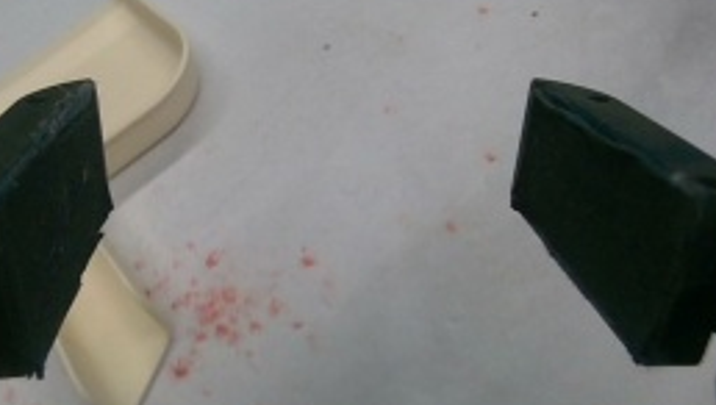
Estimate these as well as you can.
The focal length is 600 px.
Operator: For the point at <51, 9> and the point at <475, 206>, whose distance to the camera is larger?
Robot: The point at <51, 9>.
Operator: Estimate the camera's range to the point at <370, 131>. Report lengths in cm. Round it.
Robot: About 22cm.
Operator: The point at <667, 328> is how far from the camera (cm)? Round it.
Robot: About 9cm.
Operator: Camera distance of the point at <92, 90> (cm)? Round it.
Robot: About 10cm.
